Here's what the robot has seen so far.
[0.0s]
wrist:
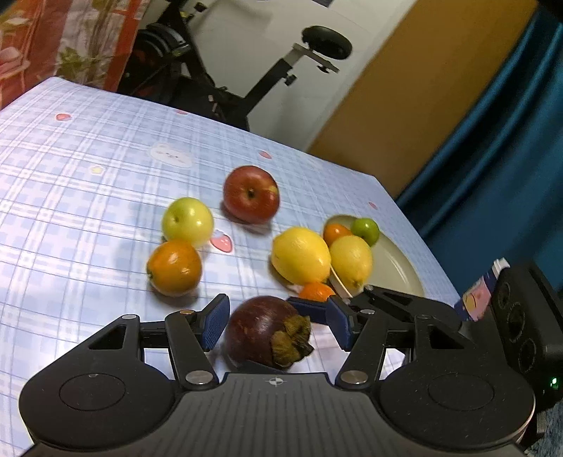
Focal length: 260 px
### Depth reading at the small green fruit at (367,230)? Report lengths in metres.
The depth of the small green fruit at (367,230) is 0.328 meters.

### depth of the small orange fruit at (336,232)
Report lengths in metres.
Seen from the camera, the small orange fruit at (336,232) lies at a depth of 0.291 meters.

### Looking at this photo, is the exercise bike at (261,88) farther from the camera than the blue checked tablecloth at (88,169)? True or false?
true

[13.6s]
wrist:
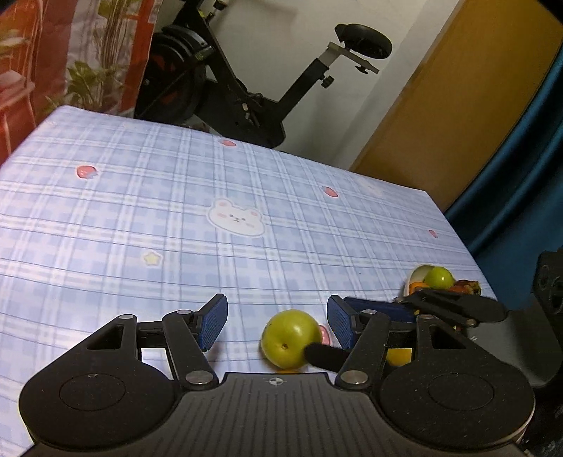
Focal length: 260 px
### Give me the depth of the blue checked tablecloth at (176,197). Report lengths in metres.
By my estimate, the blue checked tablecloth at (176,197) is 0.228 meters from the camera.

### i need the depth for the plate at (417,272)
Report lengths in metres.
Relative to the camera, the plate at (417,272) sits at a depth of 0.282 meters.

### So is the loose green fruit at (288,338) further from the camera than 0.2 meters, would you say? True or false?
false

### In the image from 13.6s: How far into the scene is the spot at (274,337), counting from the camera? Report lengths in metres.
The distance from the camera to the spot at (274,337) is 0.157 meters.

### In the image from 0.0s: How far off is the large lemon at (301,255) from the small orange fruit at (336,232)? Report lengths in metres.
A straight line from the small orange fruit at (336,232) to the large lemon at (301,255) would be 0.077 meters long.

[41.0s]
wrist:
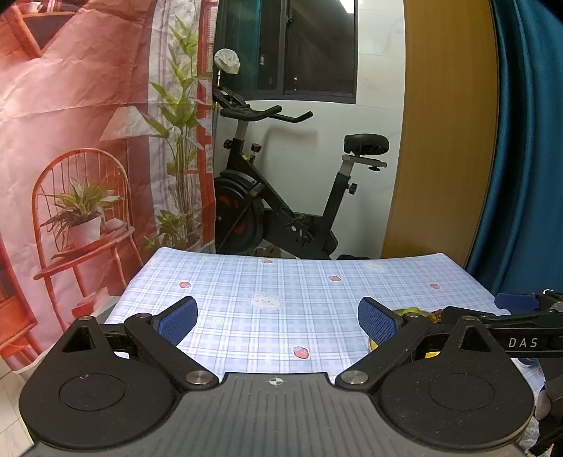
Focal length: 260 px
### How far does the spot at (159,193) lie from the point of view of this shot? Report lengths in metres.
The spot at (159,193) has a depth from the camera of 0.994 meters.

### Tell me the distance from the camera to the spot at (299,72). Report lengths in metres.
The distance from the camera to the spot at (299,72) comes out to 1.354 meters.

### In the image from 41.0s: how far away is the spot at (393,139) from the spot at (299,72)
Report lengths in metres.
In the real scene, the spot at (299,72) and the spot at (393,139) are separated by 0.694 meters, point to point.

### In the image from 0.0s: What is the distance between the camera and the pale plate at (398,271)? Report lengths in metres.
From the lens, the pale plate at (398,271) is about 0.344 meters away.

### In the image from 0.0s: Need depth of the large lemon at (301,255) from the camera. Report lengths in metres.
The estimated depth of the large lemon at (301,255) from the camera is 0.231 meters.

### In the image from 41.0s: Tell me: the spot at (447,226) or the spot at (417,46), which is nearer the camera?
Measured from the camera, the closer of the spot at (447,226) and the spot at (417,46) is the spot at (417,46).

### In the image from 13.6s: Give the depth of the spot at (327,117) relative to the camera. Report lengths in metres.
The distance between the lens and the spot at (327,117) is 1.101 meters.

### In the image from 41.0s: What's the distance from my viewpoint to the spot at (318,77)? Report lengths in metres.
The picture puts the spot at (318,77) at a depth of 1.312 meters.

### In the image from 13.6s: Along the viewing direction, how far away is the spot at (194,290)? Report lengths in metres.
The camera is separated from the spot at (194,290) by 0.181 meters.

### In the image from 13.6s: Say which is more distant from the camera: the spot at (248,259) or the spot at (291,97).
Between the spot at (248,259) and the spot at (291,97), the object deeper in the scene is the spot at (291,97).

